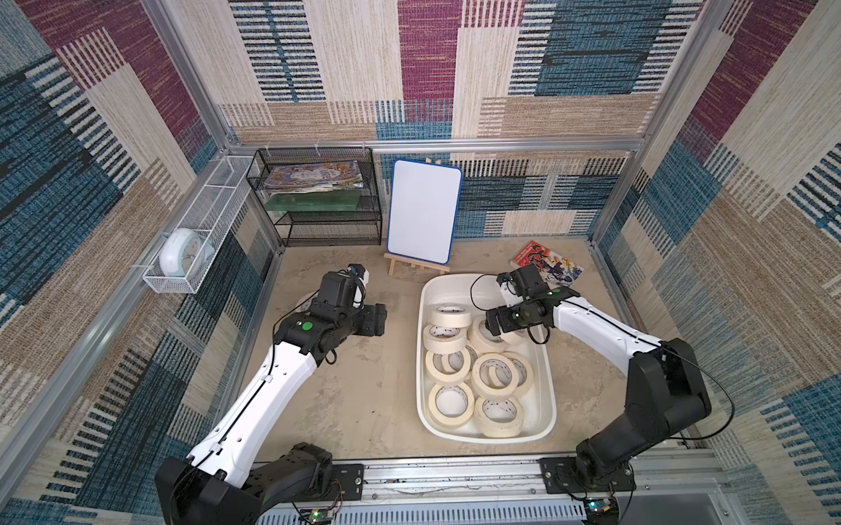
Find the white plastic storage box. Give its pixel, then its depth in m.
(473, 384), 0.838 m
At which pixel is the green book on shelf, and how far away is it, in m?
(348, 200), 1.020 m
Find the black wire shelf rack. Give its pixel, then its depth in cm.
(314, 197), 102.1 cm
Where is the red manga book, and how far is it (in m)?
(559, 271), 1.121 m
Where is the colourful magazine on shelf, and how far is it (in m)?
(304, 176), 0.870 m
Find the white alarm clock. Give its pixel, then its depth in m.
(183, 250), 0.637 m
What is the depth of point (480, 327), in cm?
93.0
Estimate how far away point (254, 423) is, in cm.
42.4
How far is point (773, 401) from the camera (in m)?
0.642
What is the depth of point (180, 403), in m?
0.770
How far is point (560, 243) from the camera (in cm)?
123.6
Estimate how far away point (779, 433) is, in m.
0.632
